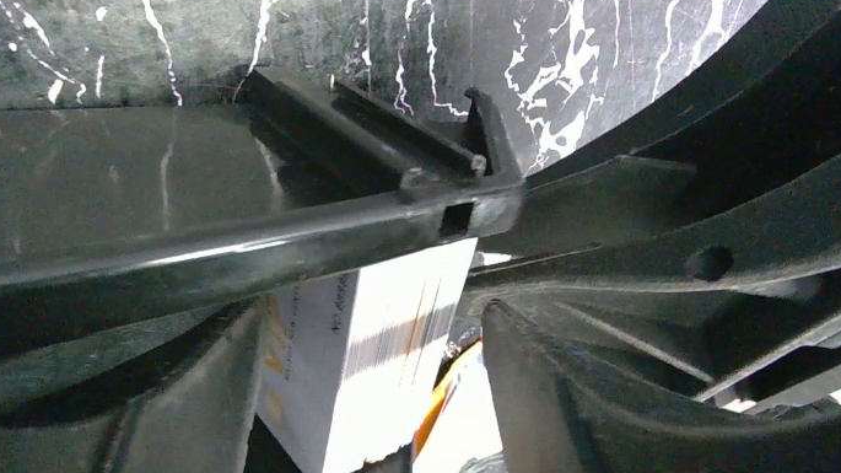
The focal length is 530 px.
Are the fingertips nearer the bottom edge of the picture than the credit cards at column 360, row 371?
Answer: No
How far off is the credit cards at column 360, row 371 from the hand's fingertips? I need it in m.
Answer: 0.022 meters
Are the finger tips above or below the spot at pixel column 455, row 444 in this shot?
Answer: Above
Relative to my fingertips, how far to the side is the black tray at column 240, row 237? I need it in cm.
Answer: Left by 1.9 centimeters
